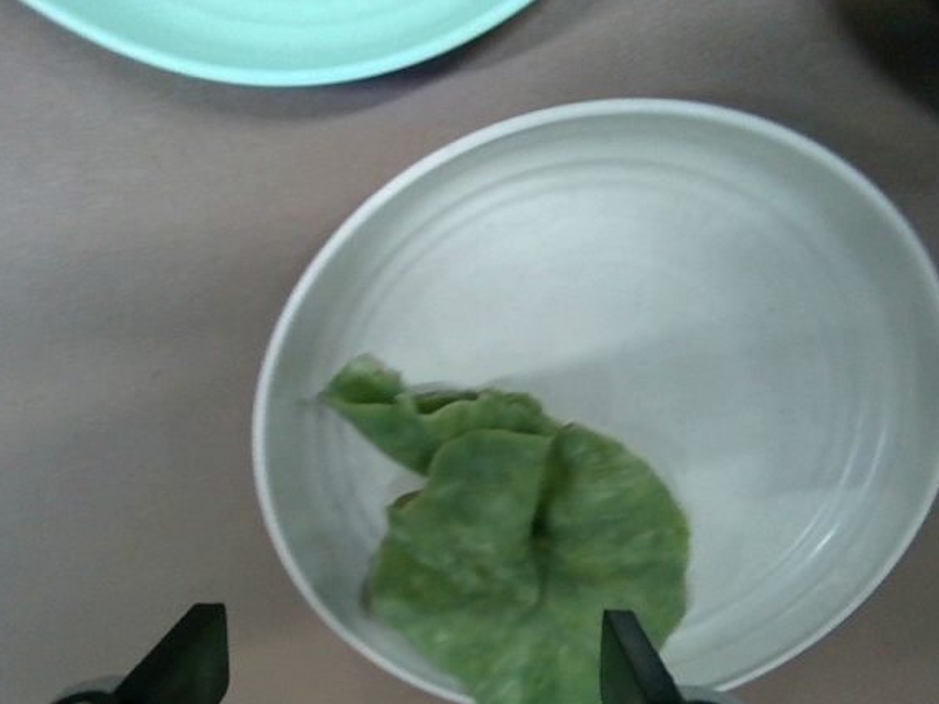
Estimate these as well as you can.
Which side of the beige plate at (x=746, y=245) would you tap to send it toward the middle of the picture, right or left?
right
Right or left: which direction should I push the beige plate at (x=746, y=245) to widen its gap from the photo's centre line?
right
